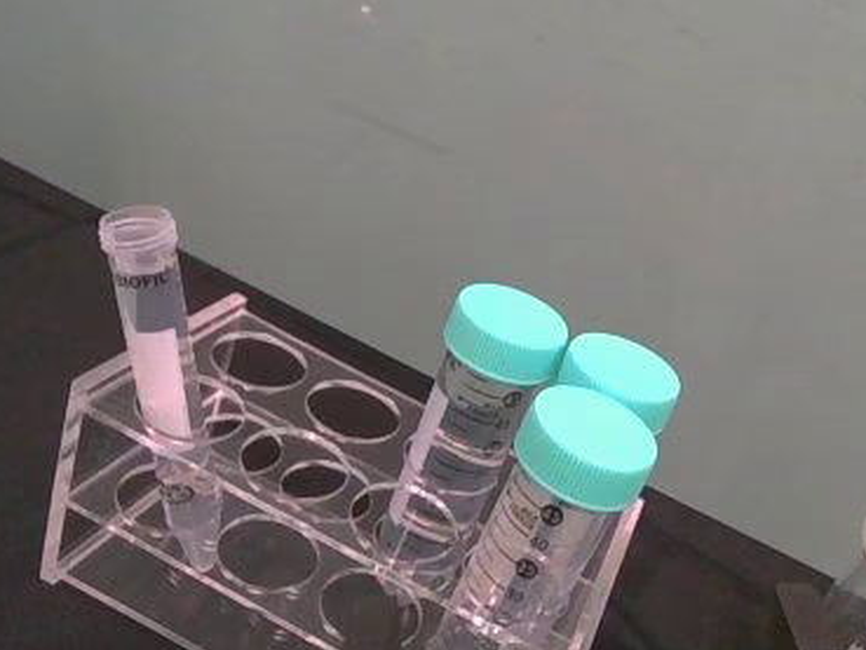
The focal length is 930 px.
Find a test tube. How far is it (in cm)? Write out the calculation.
Position in the image: (139, 235)
Edge pixels: (136, 396), (195, 382)
Apparent size = sqrt((195 - 136)**2 + (396 - 382)**2) = 61 px
Actual size ~ 1.6 cm
Distance = focal length * actual size / apparent size = 930 * 1.6 / 61 = 24.4 cm
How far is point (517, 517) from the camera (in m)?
0.233
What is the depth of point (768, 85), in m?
0.696
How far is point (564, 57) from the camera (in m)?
0.734
